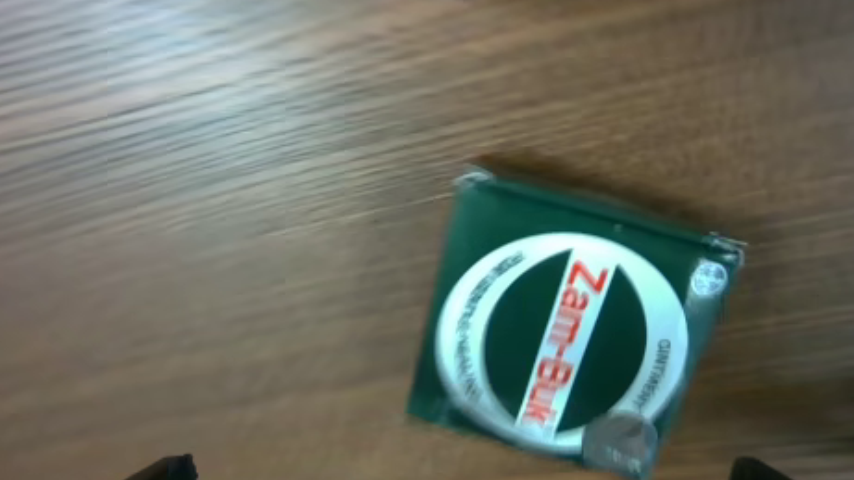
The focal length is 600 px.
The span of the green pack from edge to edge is 61 mm.
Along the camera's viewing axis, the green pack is 132 mm out.
